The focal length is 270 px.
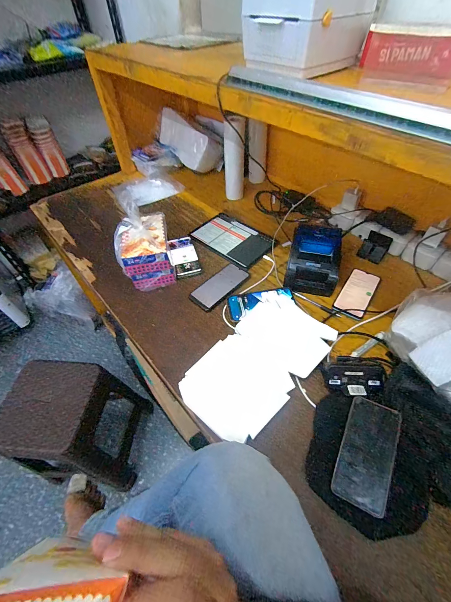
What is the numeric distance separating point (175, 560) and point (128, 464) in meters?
1.067

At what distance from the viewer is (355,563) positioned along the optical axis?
37.1 cm

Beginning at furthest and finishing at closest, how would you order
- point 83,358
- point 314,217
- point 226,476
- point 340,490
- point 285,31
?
point 83,358
point 314,217
point 285,31
point 340,490
point 226,476

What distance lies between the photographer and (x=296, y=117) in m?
0.450

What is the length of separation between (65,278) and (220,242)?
93.7 cm

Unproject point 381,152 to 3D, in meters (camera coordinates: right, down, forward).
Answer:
(0.221, -0.210, 0.382)

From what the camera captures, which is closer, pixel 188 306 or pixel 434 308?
pixel 434 308

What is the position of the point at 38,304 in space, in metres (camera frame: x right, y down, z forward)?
(-1.001, 0.017, 1.442)

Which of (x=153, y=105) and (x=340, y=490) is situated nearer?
(x=340, y=490)

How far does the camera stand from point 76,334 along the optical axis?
61.30 inches

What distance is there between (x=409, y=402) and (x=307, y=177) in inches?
30.38

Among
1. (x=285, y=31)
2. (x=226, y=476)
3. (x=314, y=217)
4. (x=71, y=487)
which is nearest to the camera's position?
(x=226, y=476)

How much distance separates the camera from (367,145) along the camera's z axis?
0.389 metres

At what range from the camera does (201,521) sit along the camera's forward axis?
0.339m

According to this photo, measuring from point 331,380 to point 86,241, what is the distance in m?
0.991

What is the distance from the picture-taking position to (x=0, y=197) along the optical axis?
4.543ft

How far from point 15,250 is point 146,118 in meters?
1.082

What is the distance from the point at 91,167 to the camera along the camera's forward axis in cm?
157.0

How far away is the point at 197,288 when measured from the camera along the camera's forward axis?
705mm

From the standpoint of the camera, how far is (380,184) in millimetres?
766

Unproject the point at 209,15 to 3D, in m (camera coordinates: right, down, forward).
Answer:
(-0.060, -1.090, 1.030)

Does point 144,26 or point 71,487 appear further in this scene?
point 144,26

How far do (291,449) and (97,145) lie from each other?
6.394ft
